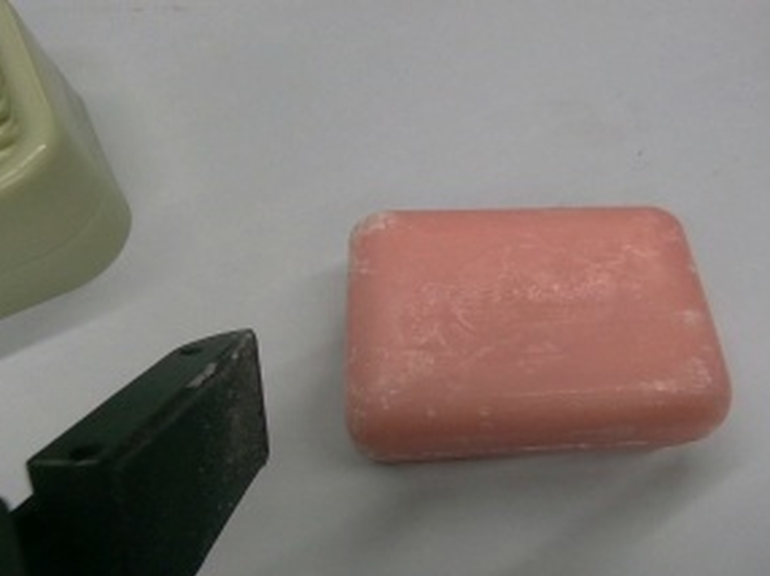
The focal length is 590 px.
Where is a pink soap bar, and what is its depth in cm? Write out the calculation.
Position in the image: (534, 343)
Edges: (349, 336), (715, 330)
Apparent span = √((715 - 349)² + (336 - 330)²) = 366 px
Actual span ≈ 7.4 cm
Depth = focal length · actual span / apparent span = 590 · 7.4 / 366 = 11.9 cm
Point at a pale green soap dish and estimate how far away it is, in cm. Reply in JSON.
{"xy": [12, 208], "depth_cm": 12.6}
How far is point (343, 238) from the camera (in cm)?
16.0
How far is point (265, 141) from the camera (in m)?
0.176
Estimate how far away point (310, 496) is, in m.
0.127
